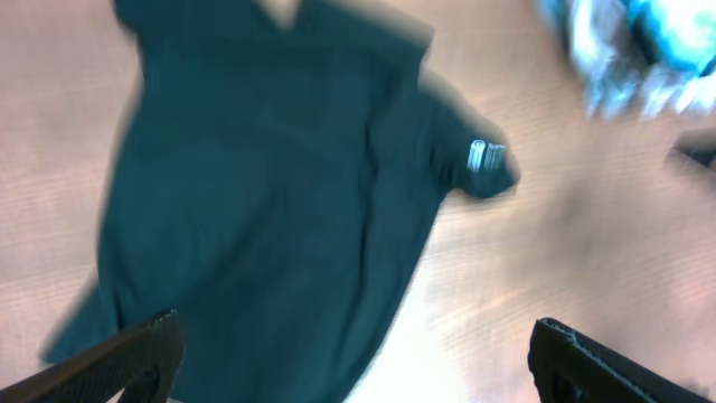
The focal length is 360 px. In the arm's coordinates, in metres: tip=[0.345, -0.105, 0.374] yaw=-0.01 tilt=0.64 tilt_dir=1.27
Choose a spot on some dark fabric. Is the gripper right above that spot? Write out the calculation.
Dark fabric: pixel (294, 156)
Spot straight below the gripper: (295, 274)
Gap right in the image ≈ -0.007 m
Gap up in the image ≈ 0.154 m
Image right, in the arm's axes = (cos(yaw), sin(yaw)) = (cos(-0.01), sin(-0.01)) = (1.000, -0.010)
Image up, in the arm's axes = (-sin(yaw), cos(yaw)) = (0.010, 1.000)
Move = gap right × image right + gap up × image up = -0.007 × (1.000, -0.010) + 0.154 × (0.010, 1.000) = (-0.005, 0.154) m
Goal = tip + move = (0.345, -0.105) + (-0.005, 0.154) = (0.340, 0.049) m
Distance to move = √((-0.005)² + 0.154²) = 0.154 m
Lined up (within 0.02 m)? 0.154 ≥ 0.02, so no
